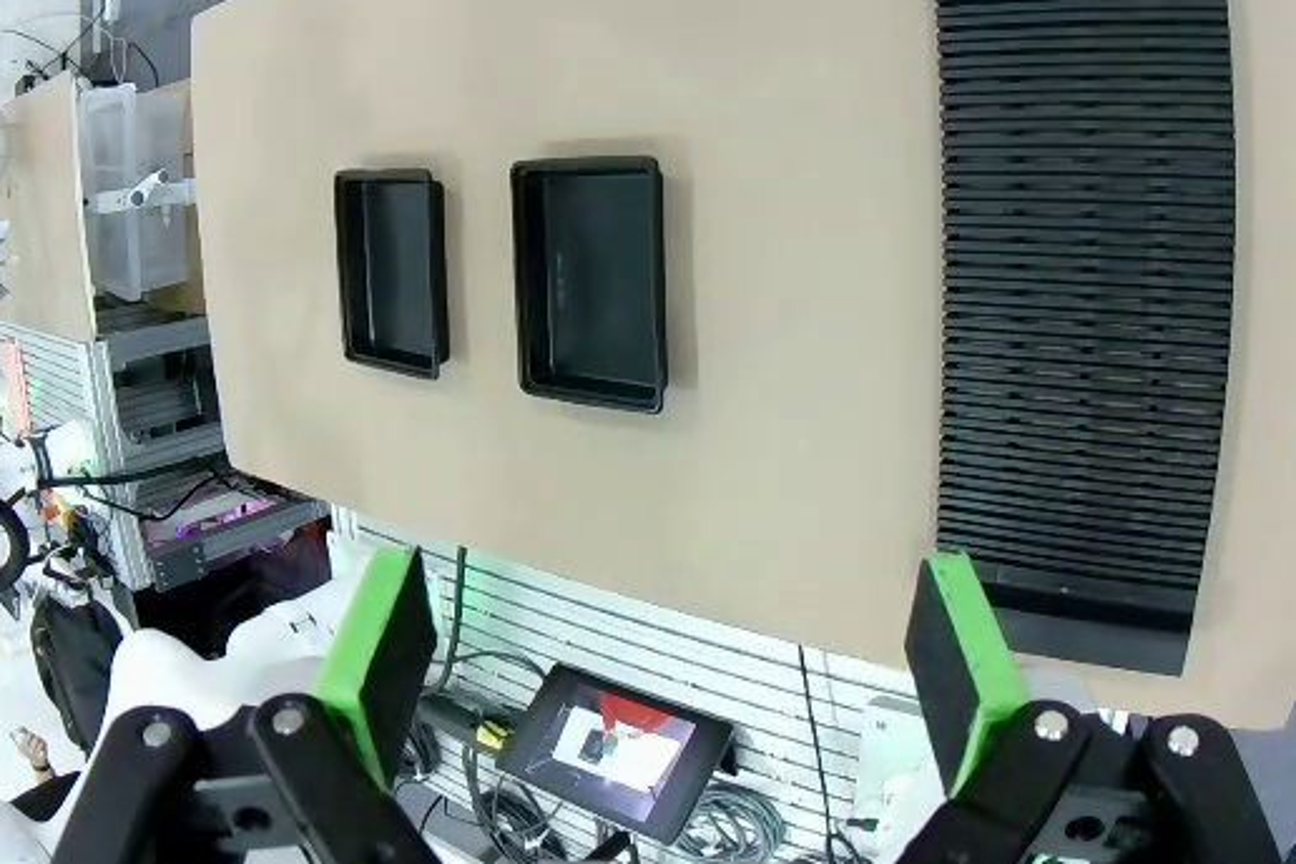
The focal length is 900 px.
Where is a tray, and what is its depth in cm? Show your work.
Pixel: (588, 212)
Opposite edges: (586, 158), (592, 404)
Span in pixels = sqrt((592 - 586)**2 + (404 - 158)**2) = 246 px
True span ~ 19.0 cm
Depth = focal length * true span / span in pixels = 900 * 19.0 / 246 = 69.5 cm
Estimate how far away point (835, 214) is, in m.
0.590
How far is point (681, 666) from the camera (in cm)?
91.2
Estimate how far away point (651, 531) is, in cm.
72.5
